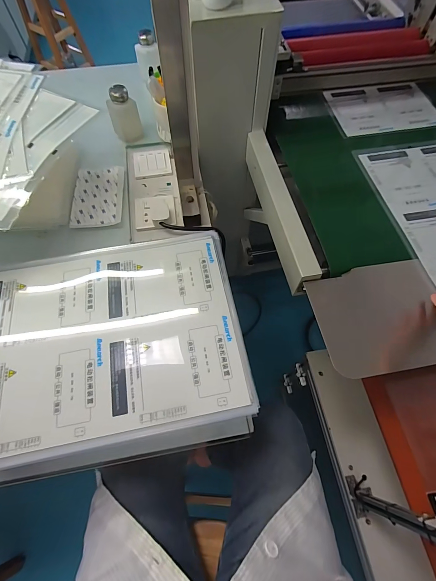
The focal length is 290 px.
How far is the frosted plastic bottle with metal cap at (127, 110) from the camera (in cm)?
67.2
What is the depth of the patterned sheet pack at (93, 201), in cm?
62.7
